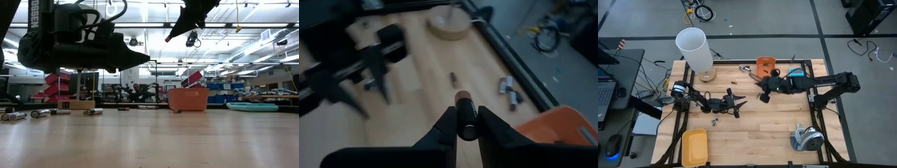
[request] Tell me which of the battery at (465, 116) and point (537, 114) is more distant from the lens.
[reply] Point (537, 114), I'd say.
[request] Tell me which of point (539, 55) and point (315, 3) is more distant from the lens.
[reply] Point (539, 55), I'd say.
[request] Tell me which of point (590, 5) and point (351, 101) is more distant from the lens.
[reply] Point (590, 5), I'd say.
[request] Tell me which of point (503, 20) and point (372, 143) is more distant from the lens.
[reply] Point (503, 20), I'd say.
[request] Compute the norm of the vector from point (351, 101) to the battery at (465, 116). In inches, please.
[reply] Looks like 6.3 inches.
